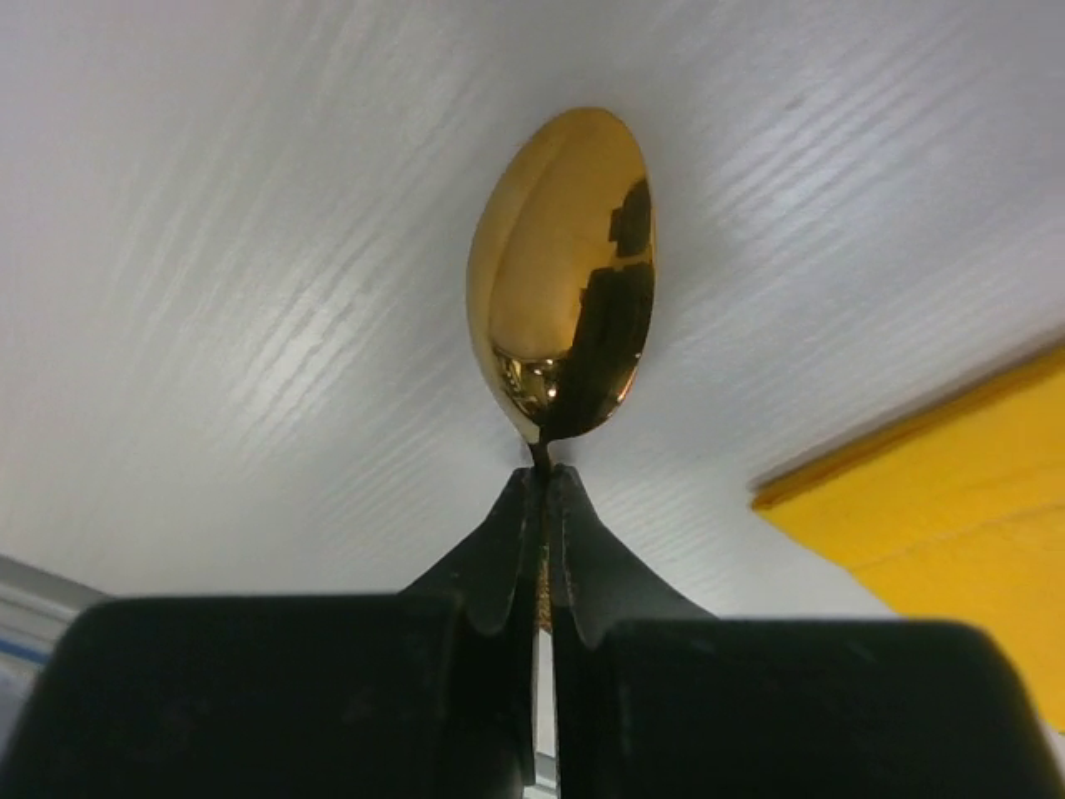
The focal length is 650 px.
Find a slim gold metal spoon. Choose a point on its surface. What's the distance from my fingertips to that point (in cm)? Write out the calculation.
Where the fingertips would meet: at (545, 484), depth ~ 14.9 cm
Slim gold metal spoon: at (559, 278), depth ~ 10.4 cm
Ahead = object depth - fingertip depth = 10.4 - 14.9 = -4.5 cm
Right of the fingertips ~ 0.2 cm
Down from the fingertips ~ -3.9 cm
Distance = sqrt(ahead**2 + right**2 + down**2) = sqrt((-4.5)**2 + 0.2**2 + (-3.9)**2) = 6.0 cm
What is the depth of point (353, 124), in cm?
9.7
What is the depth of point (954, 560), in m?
0.158
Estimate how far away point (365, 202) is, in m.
0.107
